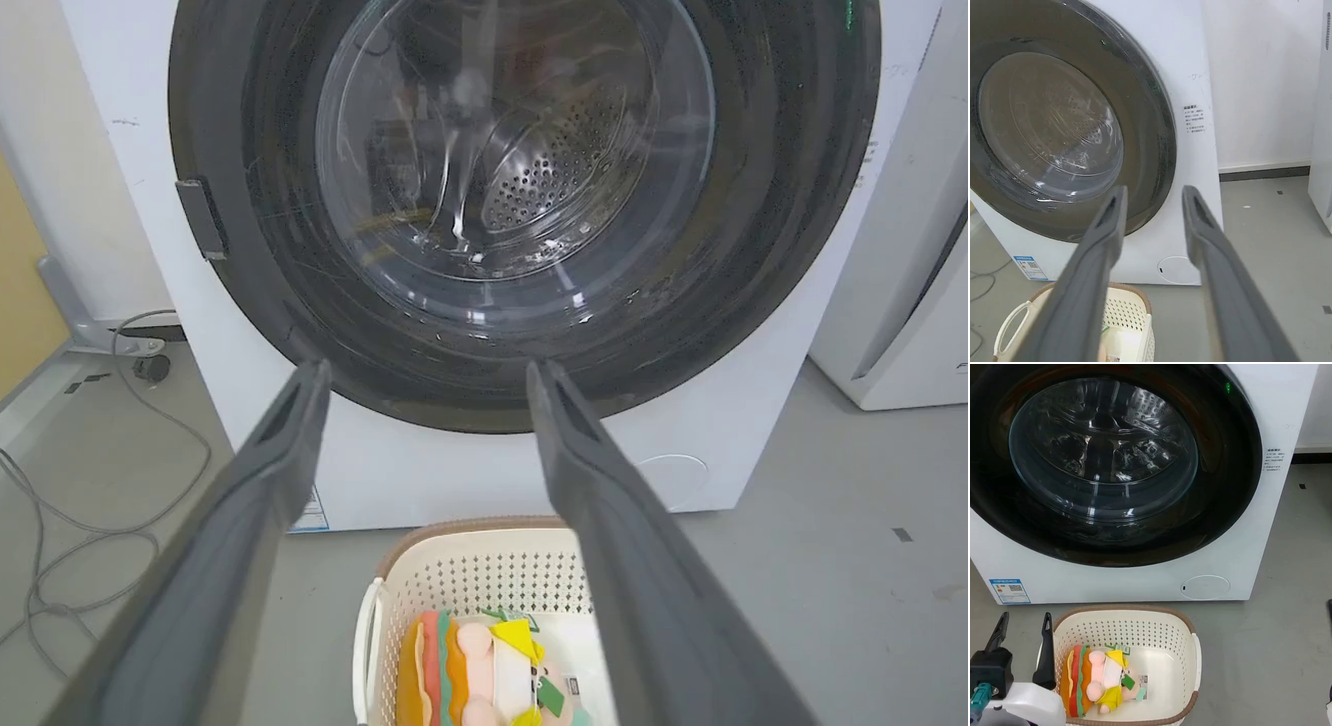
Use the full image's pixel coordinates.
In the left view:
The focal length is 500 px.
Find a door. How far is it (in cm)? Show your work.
Pixel: (249, 143)
Edges: (185, 212), (842, 212)
Size in pixels = 842 - 185 = 657 px
Actual size ≈ 48.2 cm
Distance = focal length · actual size / size in pixels = 500 · 48.2 / 657 = 36.7 cm
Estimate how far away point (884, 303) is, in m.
0.707
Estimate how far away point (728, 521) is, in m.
0.648
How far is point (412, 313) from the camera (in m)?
0.465
